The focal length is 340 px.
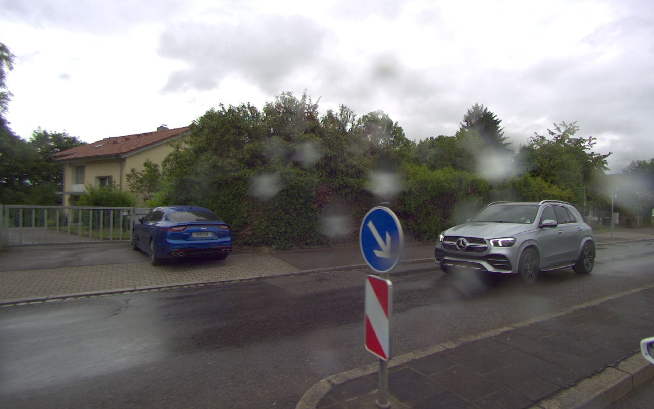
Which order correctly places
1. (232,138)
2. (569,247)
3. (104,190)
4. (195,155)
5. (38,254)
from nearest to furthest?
(569,247) < (38,254) < (232,138) < (195,155) < (104,190)

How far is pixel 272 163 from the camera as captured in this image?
1066 cm

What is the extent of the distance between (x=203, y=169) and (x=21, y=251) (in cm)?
512

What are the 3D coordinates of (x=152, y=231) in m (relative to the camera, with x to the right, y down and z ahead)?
(-3.95, 0.60, 7.67)

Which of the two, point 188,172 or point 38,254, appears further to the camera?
point 188,172

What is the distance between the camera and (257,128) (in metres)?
11.5

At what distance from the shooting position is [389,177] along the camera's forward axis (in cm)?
1317

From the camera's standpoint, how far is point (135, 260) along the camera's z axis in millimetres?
8347

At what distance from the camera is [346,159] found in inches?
464

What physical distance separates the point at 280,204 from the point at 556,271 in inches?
299

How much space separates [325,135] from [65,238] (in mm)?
10400

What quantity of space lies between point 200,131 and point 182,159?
1.59 m

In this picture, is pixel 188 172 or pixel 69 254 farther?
pixel 188 172

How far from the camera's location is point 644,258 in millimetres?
10349

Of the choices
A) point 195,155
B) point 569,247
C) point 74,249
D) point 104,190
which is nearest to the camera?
point 569,247

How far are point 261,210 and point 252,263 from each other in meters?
2.47

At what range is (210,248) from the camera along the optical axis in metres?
8.12

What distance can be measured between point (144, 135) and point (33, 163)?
3764 cm

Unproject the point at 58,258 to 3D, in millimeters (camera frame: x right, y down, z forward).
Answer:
(-6508, 1258, 8235)

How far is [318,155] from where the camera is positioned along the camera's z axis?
11.4 meters

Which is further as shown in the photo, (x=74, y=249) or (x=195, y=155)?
(x=195, y=155)

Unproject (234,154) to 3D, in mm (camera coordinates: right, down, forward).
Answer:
(-3007, -1565, 10967)

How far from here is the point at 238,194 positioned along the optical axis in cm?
1087
